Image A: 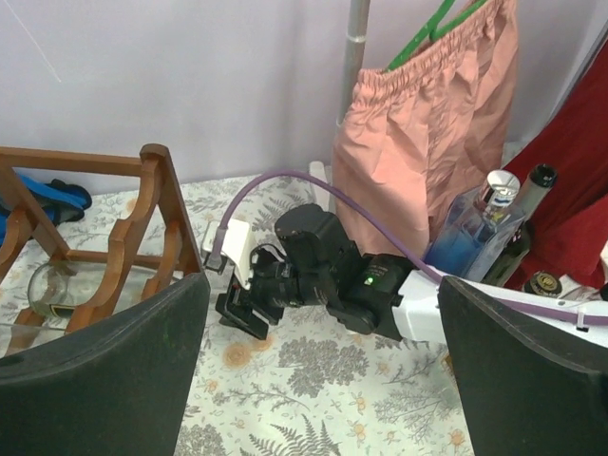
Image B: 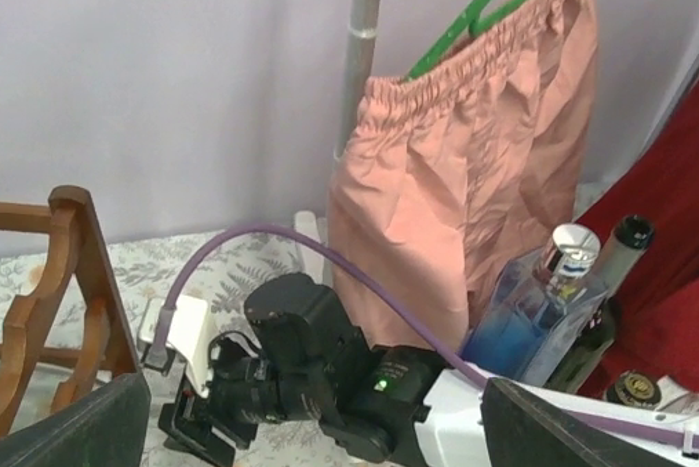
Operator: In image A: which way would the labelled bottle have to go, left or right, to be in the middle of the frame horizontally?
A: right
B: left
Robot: B
